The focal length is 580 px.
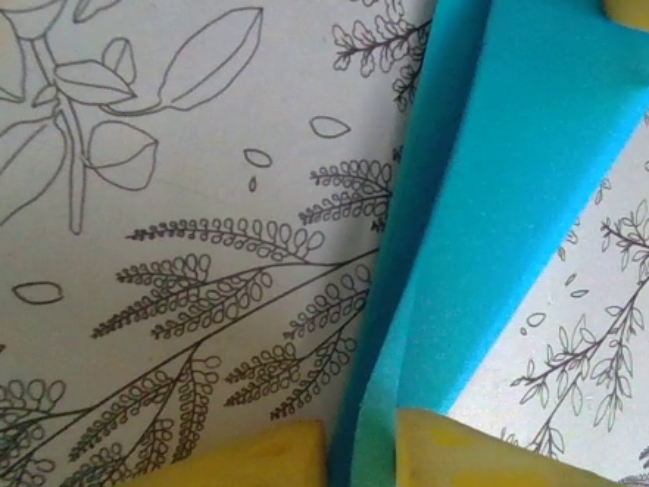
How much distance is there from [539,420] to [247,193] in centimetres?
8.0

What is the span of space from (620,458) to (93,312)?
124 millimetres

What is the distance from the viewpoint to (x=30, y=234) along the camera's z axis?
0.240ft

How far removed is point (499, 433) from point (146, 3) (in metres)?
0.100

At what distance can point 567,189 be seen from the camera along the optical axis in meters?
0.104

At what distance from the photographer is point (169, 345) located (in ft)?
0.270

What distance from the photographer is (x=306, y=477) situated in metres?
0.076

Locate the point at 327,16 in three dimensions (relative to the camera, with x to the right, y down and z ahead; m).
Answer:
(0.000, -0.036, 0.090)

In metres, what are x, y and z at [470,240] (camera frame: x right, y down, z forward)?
(0.026, -0.001, 0.101)

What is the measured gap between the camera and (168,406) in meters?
0.083

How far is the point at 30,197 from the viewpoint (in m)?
0.073

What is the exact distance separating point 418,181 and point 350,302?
0.077 feet

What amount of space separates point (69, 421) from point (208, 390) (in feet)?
0.061

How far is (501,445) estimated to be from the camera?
0.252ft

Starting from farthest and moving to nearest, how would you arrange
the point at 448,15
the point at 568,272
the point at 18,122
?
the point at 568,272 > the point at 448,15 > the point at 18,122

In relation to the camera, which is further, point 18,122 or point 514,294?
point 514,294

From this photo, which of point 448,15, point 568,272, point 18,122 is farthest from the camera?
point 568,272

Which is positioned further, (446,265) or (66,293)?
(446,265)

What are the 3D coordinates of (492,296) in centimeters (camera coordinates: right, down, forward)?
(3.1, 1.0, 10.5)

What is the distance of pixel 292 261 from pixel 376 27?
1.62 inches

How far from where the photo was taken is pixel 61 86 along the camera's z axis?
0.073 metres

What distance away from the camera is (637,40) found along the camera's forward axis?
10.3cm
